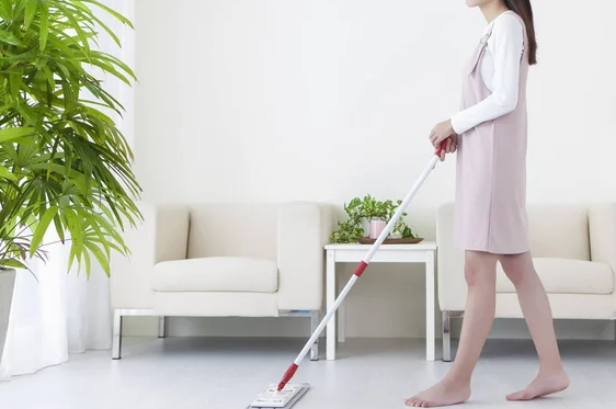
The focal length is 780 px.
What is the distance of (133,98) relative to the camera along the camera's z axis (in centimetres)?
434

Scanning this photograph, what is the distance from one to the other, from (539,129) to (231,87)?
5.52 ft

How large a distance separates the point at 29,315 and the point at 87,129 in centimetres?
173

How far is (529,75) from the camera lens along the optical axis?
164 inches

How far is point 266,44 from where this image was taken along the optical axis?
434 centimetres

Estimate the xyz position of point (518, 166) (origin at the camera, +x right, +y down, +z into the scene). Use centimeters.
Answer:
(65, -12, 242)

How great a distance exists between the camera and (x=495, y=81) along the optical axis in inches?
93.9

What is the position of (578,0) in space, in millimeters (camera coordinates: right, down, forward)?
(1433, -1081, 4143)

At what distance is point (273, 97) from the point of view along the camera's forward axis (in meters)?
4.32

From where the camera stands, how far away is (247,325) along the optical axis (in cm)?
420

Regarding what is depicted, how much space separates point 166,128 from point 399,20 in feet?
4.66

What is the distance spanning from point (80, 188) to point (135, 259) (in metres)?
1.83

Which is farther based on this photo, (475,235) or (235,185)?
(235,185)

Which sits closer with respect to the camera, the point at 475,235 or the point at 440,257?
the point at 475,235

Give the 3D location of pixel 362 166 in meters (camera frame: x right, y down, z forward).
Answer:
(0.30, -0.21, 4.25)

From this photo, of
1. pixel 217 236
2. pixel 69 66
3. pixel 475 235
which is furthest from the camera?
pixel 217 236

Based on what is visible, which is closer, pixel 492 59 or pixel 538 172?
pixel 492 59

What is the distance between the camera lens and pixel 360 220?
3.85m

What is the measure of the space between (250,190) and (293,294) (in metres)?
1.07

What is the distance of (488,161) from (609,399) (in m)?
0.89

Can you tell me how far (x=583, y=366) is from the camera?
3.21 meters

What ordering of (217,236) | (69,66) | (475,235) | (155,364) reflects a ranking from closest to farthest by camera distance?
(69,66) < (475,235) < (155,364) < (217,236)

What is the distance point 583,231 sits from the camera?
389 centimetres
